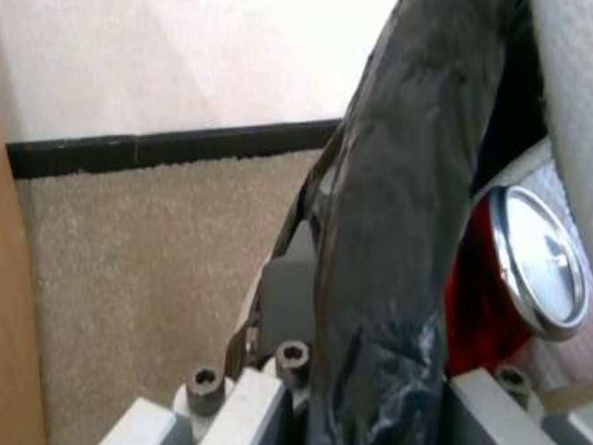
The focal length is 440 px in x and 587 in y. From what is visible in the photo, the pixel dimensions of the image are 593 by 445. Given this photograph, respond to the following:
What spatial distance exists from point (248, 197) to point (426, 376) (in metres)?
0.636

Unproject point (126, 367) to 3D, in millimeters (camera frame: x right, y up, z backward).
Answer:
(-228, -146, -572)

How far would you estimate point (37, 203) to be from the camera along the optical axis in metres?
0.611

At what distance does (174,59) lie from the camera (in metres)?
0.581

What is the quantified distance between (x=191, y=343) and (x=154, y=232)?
13.7 centimetres

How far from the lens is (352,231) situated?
0.084 metres

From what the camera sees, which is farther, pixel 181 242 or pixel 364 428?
pixel 181 242

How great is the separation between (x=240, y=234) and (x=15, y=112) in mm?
324

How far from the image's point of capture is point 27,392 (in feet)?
1.356

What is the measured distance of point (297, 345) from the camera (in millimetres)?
97

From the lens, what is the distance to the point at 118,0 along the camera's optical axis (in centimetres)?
50.0

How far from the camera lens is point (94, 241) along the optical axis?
2.018ft

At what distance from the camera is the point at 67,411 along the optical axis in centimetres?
53.6

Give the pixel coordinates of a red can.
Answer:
(512, 279)

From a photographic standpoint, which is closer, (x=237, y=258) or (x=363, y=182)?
(x=363, y=182)

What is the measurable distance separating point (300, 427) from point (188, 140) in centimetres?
63.3

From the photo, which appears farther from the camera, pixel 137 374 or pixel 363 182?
pixel 137 374

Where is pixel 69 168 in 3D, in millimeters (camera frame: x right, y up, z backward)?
(-334, 59, -638)
